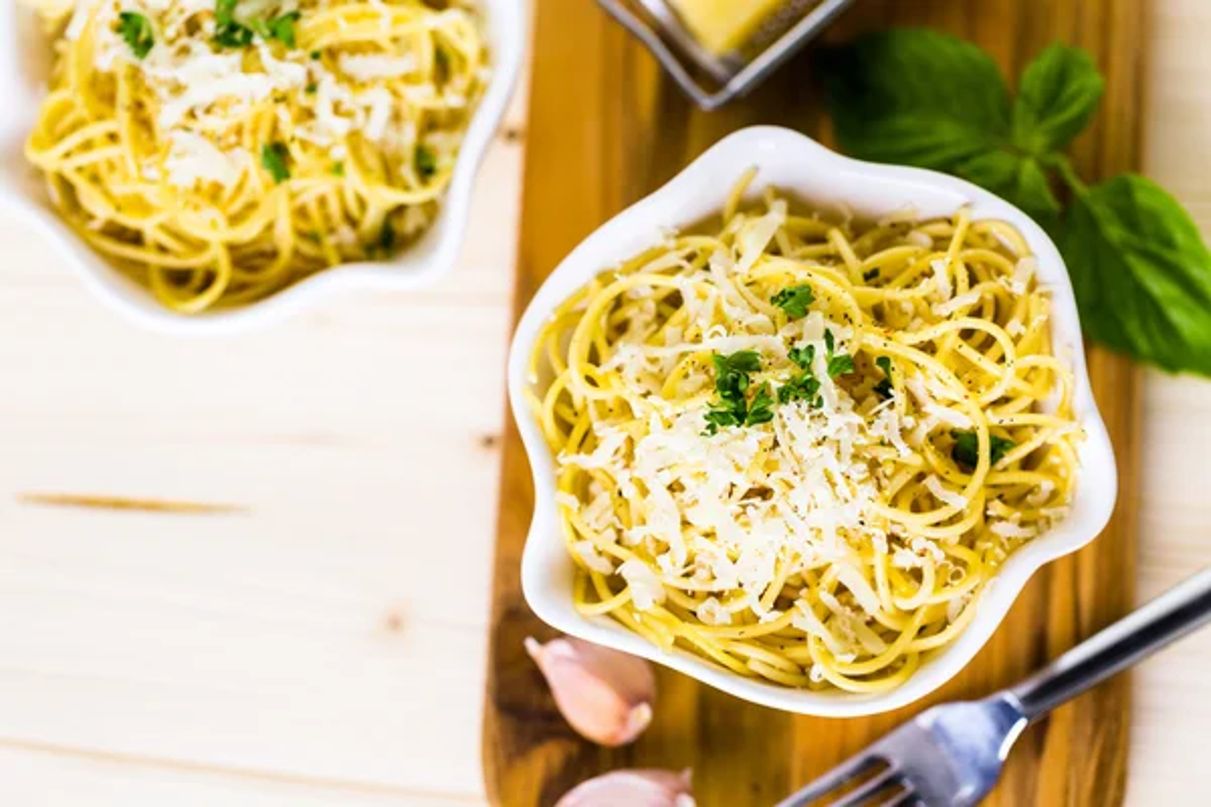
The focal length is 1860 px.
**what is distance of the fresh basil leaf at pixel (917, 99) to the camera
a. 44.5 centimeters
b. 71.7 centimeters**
a

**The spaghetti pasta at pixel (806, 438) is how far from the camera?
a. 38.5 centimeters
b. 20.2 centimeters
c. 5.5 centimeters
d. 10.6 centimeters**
a

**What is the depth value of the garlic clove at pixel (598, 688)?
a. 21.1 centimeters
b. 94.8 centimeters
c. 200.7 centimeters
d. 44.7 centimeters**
d

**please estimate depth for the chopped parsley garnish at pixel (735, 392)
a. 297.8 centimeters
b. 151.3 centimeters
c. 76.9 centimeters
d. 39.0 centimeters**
d

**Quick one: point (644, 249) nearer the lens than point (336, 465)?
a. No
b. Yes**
b

